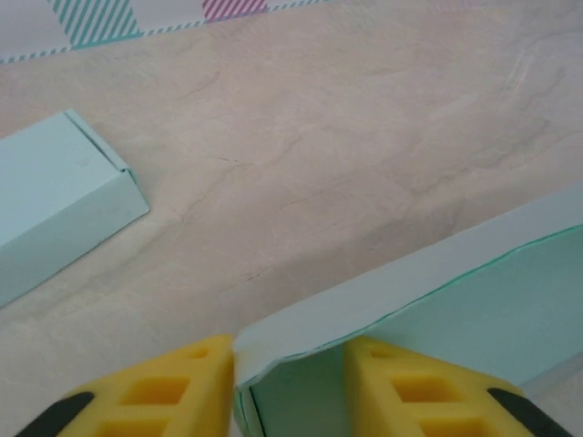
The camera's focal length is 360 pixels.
Find the depth of the spot at [159, 77]. No need to be exact. Write numbers in words.
Thirty-eight centimetres.
what's the real distance the spot at [213, 35] to the spot at [276, 52]
No need to be exact. Write numbers in words.
Nine centimetres.
Find the depth of the spot at [137, 71]. No need to be exact. Write numbers in words.
Thirty-nine centimetres.
Taking depth into account, what's the distance between the spot at [289, 18] and the spot at [138, 232]? No need to be exact. Write numbers in words.
Thirty-five centimetres.
What's the depth of the spot at [460, 141] in this frame? No need to be exact. Write numbers in words.
Thirty centimetres.
the depth at the spot at [213, 35]? No need to be exact. Write numbers in words.
Forty-three centimetres.
Please tell me the depth of the spot at [289, 18] as seen from the camera. No need to be exact. Write numbers in words.
Forty-five centimetres.
Estimate the true distance between the spot at [137, 71] and the spot at [159, 77]. No need to be exact. Write numbers in words.
Three centimetres.
